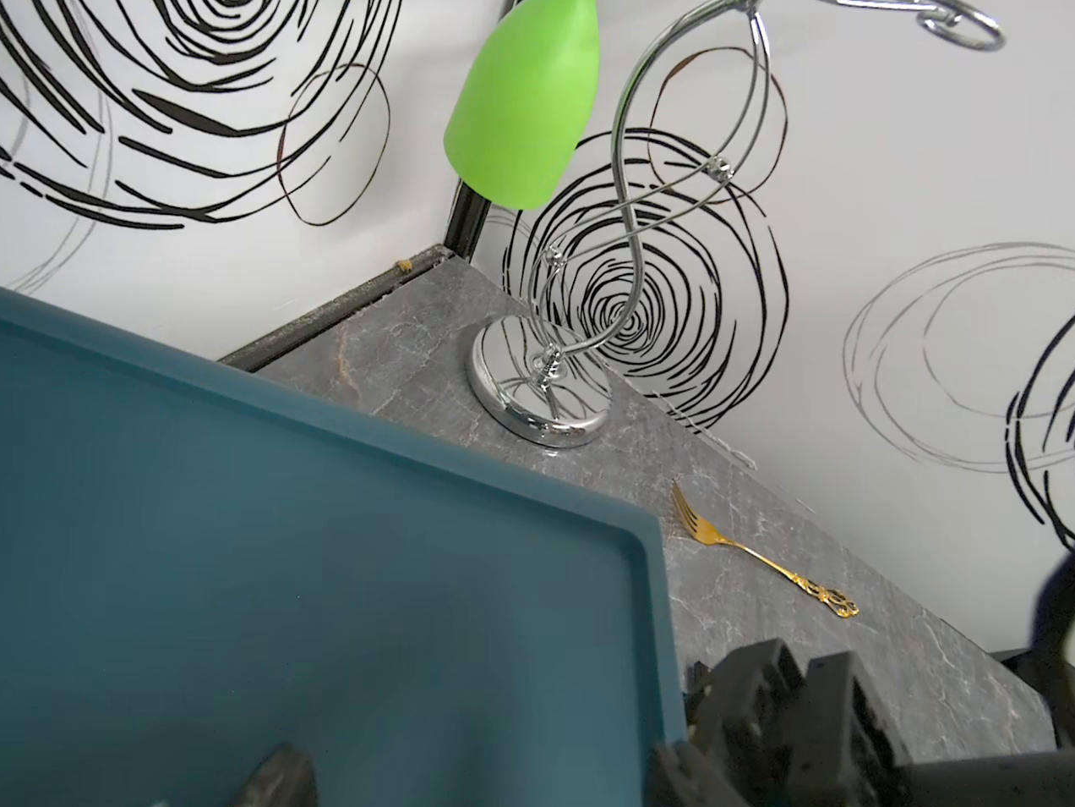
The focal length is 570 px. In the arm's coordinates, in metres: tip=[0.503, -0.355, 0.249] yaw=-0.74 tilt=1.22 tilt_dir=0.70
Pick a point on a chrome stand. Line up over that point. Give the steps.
Chrome stand: pixel (537, 373)
Where the gripper would land: (442, 798)
Offset right in the image: about 0.134 m
Offset up in the image: about 0.371 m
Image right, in the arm's axes = (cos(yaw), sin(yaw)) = (cos(-0.74), sin(-0.74)) = (0.738, -0.674)
Image up, in the arm's axes = (-sin(yaw), cos(yaw)) = (0.674, 0.738)
Move = offset right * image right + offset up * image up = 0.134 * (0.738, -0.674) + 0.371 * (0.674, 0.738) = (0.349, 0.183) m
Target = tip + move = (0.503, -0.355) + (0.349, 0.183) = (0.852, -0.172) m
Distance to move = sqrt(0.349^2 + 0.183^2) = 0.394 m
Lined up to begin with (within 0.02 m)? 0.394 >= 0.02, so no
